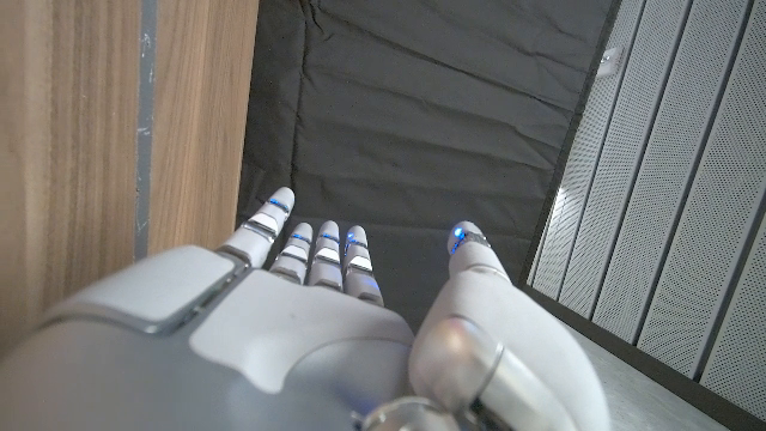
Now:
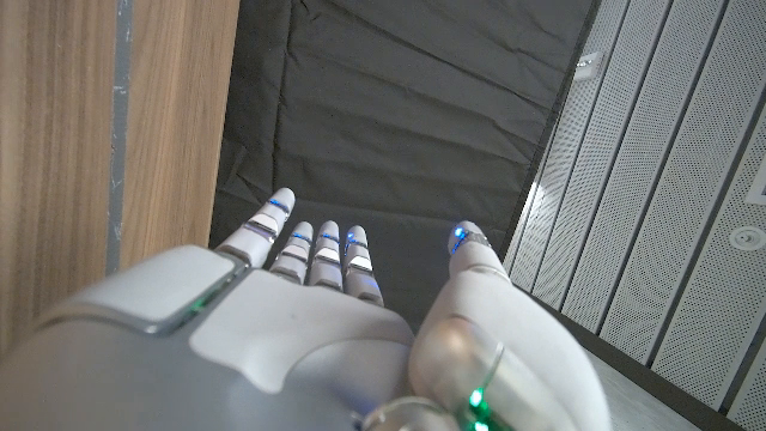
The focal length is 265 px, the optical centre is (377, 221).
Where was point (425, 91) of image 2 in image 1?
[441, 102]
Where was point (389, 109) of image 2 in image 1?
[406, 123]
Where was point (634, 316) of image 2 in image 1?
[674, 328]
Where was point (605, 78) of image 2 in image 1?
[624, 77]
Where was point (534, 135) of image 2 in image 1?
[557, 139]
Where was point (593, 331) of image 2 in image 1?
[629, 341]
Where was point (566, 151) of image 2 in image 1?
[586, 156]
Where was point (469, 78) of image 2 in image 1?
[487, 85]
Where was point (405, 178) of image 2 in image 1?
[424, 192]
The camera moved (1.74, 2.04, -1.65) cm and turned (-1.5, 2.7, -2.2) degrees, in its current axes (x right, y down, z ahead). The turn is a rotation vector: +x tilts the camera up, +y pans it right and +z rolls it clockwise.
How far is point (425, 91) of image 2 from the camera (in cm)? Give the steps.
Same point in image 1: (441, 102)
Lens distortion: small, but non-square pixels can throw off triangulation
Estimated depth ≈ 67.4 cm
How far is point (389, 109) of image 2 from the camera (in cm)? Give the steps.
Same point in image 1: (406, 123)
Lens distortion: small, but non-square pixels can throw off triangulation
Estimated depth ≈ 65.4 cm
